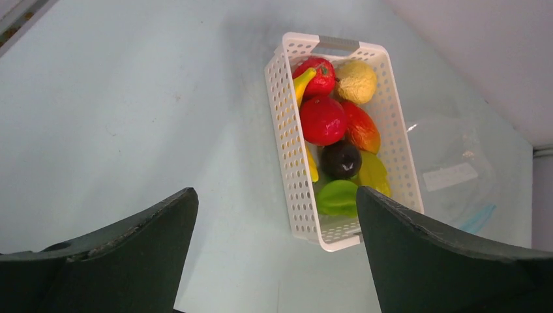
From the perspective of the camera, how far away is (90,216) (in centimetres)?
30.9

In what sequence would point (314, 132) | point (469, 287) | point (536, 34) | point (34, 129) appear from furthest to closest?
point (536, 34) > point (314, 132) > point (34, 129) > point (469, 287)

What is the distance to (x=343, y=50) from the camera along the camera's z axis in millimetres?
436

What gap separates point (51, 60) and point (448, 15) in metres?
0.73

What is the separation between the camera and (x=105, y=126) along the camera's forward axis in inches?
12.99

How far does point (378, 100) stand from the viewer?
490mm

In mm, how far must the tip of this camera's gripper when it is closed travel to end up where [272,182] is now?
270

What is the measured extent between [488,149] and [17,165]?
0.93m

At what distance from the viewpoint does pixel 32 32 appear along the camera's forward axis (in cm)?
31.4

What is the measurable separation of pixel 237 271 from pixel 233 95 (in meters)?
0.25

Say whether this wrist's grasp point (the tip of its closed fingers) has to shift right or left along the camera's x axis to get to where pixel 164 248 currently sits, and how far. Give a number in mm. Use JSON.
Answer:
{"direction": "left", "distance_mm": 42}

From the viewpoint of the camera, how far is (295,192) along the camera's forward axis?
0.39 meters

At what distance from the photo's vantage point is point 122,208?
324 mm

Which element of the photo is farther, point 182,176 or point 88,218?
point 182,176

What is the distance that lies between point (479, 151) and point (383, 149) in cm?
38.7

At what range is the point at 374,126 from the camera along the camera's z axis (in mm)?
471

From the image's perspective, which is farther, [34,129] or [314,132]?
[314,132]

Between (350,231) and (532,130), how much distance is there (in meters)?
0.80

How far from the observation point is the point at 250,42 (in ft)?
1.46

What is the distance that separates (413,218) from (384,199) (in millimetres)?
22

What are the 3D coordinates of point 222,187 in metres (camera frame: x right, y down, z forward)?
(-0.077, 0.042, 0.382)

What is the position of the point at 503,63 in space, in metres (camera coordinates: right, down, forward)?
(0.540, -0.224, 0.667)

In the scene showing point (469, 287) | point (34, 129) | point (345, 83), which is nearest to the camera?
point (469, 287)

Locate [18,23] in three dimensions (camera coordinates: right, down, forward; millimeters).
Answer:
(-290, -149, 312)

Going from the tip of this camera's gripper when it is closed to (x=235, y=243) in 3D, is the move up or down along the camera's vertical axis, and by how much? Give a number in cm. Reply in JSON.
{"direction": "down", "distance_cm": 9.8}

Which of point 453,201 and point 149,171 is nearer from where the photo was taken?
point 149,171

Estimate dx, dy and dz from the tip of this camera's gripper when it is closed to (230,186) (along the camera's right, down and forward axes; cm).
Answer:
(-6.5, 2.2, 23.9)
